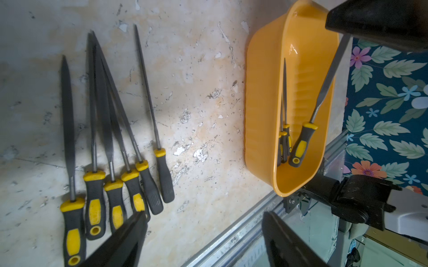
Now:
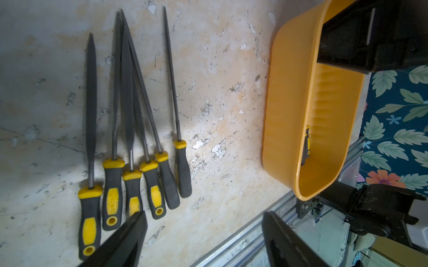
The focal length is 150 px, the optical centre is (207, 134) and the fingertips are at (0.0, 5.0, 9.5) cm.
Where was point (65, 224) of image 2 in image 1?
[49, 237]
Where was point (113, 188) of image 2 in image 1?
[95, 199]
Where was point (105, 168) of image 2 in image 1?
[86, 181]
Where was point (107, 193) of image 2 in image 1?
[89, 204]
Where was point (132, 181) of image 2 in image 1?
[114, 191]
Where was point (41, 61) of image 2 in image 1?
[16, 85]
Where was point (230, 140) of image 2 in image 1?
[211, 144]
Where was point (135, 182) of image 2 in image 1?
[117, 191]
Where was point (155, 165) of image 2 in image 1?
[136, 174]
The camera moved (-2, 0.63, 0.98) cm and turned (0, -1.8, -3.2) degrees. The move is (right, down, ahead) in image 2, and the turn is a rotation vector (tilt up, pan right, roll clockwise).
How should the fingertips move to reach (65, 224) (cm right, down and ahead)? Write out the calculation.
Same point in image 1: (49, 237)
Lens distortion: small
Without the rotation = (49, 237) rotated by (0, 1.8, 3.2) degrees = (53, 225)
Disparity in x = 53 - 65 = -12 px
Pixels from centre = 53 - 207 = -154 px
Depth = (focal length · move right - pixels from centre · move ahead) / disparity = (150 · (-2) - (-154) · 0.98) / (-12) = (-300 - (-150.92)) / (-12) = -149.08 / (-12) = 12.4 cm
Right of the camera ≈ -11.9 cm
Down from the camera ≈ 7.1 cm
From the fingertips = (right, down, depth) - fingertips = (-11.9, 7.1, 12.4) - (0.0, 5.0, 9.5) = (-11.9, 2.1, 2.9) cm
Between the fingers? no
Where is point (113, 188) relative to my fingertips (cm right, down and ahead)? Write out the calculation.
Same point in image 1: (95, 199)
Lens distortion: small
Without the rotation = (95, 199) rotated by (0, 1.8, 3.2) degrees = (99, 191)
Disparity in x = 99 - 113 = -14 px
Pixels from centre = 99 - 207 = -108 px
Depth = (focal length · move right - pixels from centre · move ahead) / disparity = (150 · (-2) - (-108) · 0.98) / (-14) = (-300 - (-105.84)) / (-14) = -194.16 / (-14) = 13.9 cm
Right of the camera ≈ -8.7 cm
Down from the camera ≈ 4.7 cm
From the fingertips = (right, down, depth) - fingertips = (-8.7, 4.7, 13.9) - (0.0, 5.0, 9.5) = (-8.7, -0.3, 4.4) cm
Between the fingers? no
